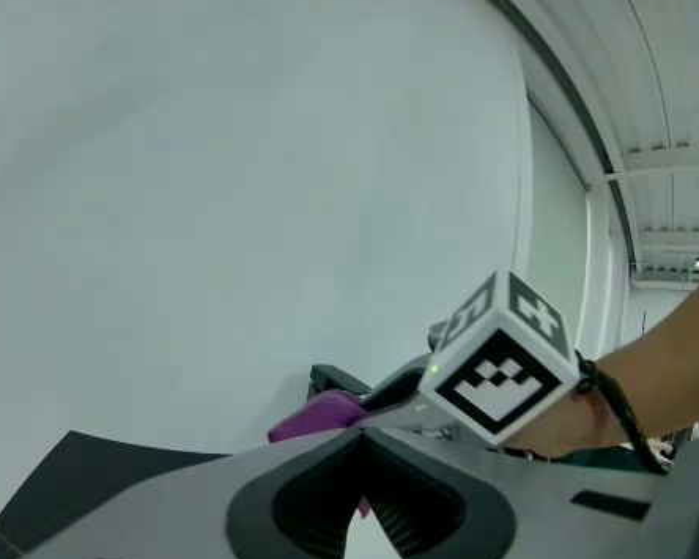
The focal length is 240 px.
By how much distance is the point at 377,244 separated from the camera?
1.420ft

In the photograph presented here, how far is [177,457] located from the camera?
25.4 cm

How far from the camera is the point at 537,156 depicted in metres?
1.276

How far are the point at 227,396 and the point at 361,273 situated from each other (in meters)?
0.295

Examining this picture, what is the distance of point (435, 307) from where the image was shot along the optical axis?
1.635 feet

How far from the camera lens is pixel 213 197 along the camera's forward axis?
31.5 centimetres

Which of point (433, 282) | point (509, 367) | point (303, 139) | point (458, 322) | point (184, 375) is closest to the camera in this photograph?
point (509, 367)

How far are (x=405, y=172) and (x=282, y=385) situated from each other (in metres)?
0.463

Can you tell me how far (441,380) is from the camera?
0.116 metres

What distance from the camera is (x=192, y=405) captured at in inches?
11.24

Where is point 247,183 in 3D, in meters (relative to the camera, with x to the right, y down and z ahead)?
(-0.150, -0.145, 0.336)

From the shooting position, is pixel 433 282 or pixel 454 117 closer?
pixel 433 282

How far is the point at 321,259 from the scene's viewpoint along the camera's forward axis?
384 mm

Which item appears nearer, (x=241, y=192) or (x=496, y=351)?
(x=496, y=351)

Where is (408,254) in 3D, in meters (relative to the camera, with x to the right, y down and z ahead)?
(0.117, -0.052, 0.466)

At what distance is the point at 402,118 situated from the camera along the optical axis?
1.555 feet

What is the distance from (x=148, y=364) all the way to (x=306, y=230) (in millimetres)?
306

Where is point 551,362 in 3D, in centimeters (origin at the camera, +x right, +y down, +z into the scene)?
(9.7, 3.7, 8.7)

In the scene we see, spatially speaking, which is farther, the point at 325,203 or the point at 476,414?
the point at 325,203

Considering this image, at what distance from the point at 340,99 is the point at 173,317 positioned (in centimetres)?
46.5

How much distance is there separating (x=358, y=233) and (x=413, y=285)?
0.511 ft

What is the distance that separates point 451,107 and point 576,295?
6.788 ft

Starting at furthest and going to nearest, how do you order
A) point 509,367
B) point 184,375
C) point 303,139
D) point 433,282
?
point 433,282 > point 303,139 > point 184,375 > point 509,367
